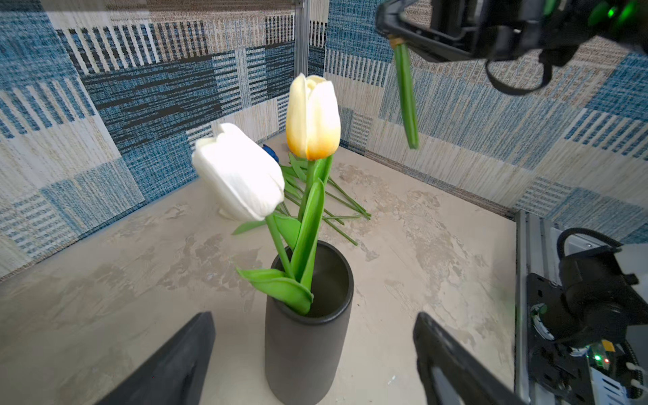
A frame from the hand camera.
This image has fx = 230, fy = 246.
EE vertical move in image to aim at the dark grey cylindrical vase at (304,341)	down
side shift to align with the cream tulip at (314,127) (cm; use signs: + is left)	-0.3
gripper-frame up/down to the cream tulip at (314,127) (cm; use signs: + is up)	6.2
